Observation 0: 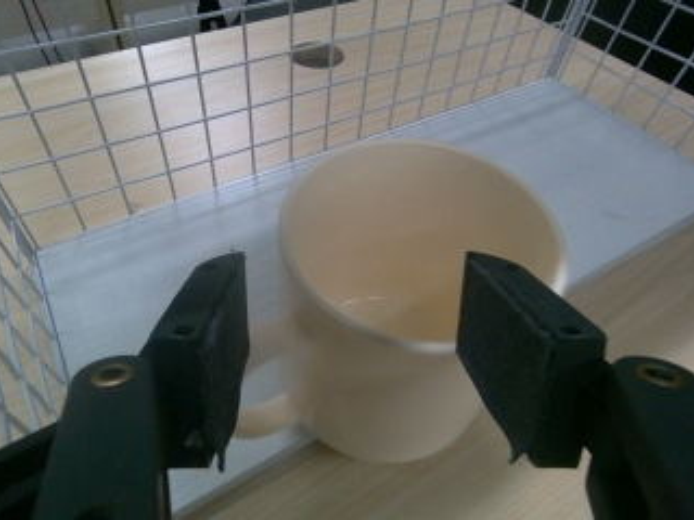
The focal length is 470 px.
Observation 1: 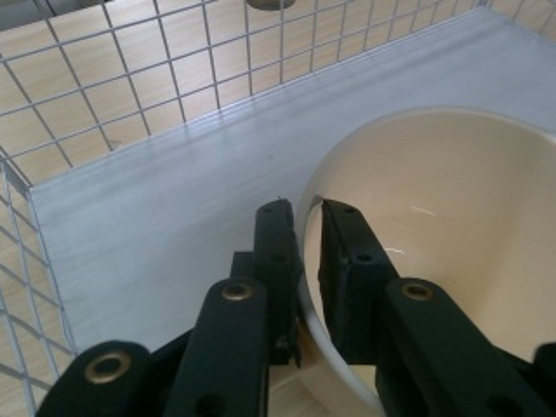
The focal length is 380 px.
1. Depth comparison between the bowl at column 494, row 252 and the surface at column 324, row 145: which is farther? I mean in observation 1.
the surface at column 324, row 145
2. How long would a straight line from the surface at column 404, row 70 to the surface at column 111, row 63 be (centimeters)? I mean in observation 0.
25.3 centimeters
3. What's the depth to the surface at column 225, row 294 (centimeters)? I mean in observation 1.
7.1 centimeters
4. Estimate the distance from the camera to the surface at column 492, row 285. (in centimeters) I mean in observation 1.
16.9 centimeters
